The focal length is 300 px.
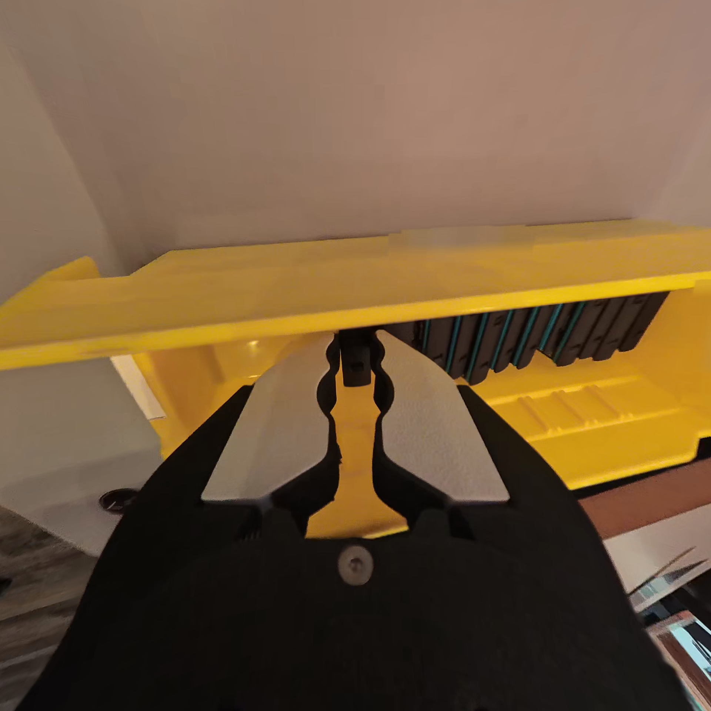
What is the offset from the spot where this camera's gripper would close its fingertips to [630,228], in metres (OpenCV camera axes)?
(0.136, -0.054, 0.004)

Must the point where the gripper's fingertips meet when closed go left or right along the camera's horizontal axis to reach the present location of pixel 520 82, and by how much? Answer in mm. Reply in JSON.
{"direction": "right", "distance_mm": 72}

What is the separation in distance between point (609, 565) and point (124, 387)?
0.717ft

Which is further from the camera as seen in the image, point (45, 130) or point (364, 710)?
point (45, 130)

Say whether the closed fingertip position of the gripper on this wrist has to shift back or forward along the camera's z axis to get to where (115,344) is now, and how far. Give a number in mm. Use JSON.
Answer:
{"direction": "back", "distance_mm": 88}

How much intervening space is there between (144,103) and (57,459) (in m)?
0.214

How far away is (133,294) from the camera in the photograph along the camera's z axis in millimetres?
77

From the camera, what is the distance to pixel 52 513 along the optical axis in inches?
8.69

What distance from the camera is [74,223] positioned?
126 mm

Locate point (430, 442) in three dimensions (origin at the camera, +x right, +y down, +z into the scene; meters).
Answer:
(0.019, 0.022, 0.076)

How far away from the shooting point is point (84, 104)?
0.107 m

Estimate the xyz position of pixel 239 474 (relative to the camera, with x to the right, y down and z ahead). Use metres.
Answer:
(-0.027, 0.027, 0.068)

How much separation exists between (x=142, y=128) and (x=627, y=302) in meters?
0.242

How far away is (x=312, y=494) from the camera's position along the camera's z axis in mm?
71

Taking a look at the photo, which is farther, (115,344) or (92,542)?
(92,542)

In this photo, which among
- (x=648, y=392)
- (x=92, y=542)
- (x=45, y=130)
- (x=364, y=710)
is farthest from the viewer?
(x=92, y=542)

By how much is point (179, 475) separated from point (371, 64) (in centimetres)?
15.7

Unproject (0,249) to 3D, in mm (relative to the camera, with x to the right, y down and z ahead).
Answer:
(-149, -45, 125)

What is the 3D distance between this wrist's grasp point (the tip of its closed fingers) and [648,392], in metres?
0.183

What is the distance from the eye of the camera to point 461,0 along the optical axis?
4.41 inches

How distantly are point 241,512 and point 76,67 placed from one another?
0.154 meters

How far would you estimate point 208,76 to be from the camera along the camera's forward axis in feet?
0.359

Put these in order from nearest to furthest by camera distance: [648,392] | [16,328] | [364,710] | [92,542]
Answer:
1. [364,710]
2. [16,328]
3. [648,392]
4. [92,542]

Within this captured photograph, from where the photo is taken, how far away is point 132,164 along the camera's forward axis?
0.119 metres

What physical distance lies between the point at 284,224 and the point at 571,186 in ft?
0.512

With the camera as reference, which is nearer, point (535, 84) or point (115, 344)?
point (115, 344)

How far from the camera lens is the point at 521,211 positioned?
0.165 metres
